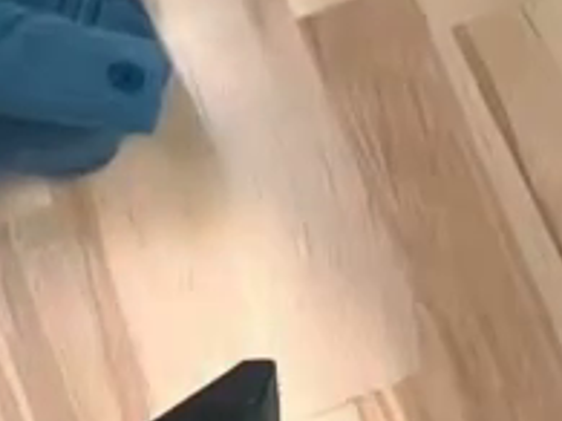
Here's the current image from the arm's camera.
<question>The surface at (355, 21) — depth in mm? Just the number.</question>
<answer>298</answer>
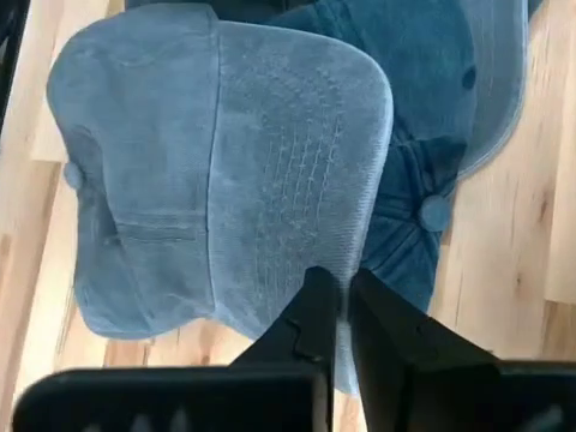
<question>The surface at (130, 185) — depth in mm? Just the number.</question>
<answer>158</answer>
